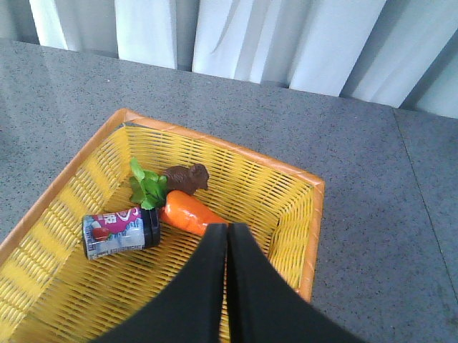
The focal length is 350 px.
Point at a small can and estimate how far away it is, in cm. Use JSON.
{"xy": [132, 229], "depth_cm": 38.0}
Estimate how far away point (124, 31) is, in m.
0.59
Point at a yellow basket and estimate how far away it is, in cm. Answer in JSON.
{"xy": [61, 296], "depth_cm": 36.8}
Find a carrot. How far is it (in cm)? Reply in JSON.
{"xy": [183, 211], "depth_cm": 40.0}
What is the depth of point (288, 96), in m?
0.65
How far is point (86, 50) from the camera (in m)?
0.64
